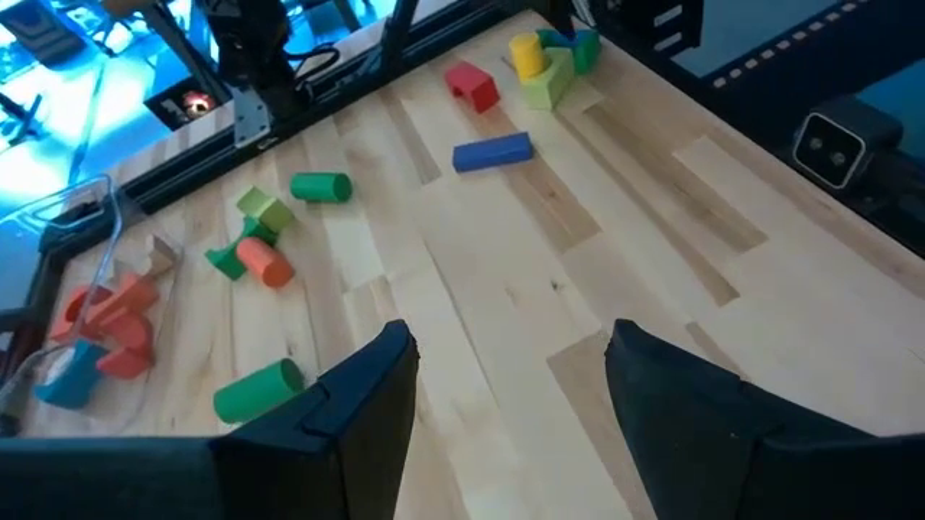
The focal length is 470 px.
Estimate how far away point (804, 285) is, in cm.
29.6
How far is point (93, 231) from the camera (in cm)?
59.3
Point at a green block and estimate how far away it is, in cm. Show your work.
Location: (544, 88)
Edges: (529, 106), (570, 50)
Apparent span = √((570 - 529)² + (106 - 50)²) = 69 px
Real span ≈ 6.7 cm
Distance = focal length · real span / apparent span = 470 · 6.7 / 69 = 45.6 cm
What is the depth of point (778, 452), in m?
0.06
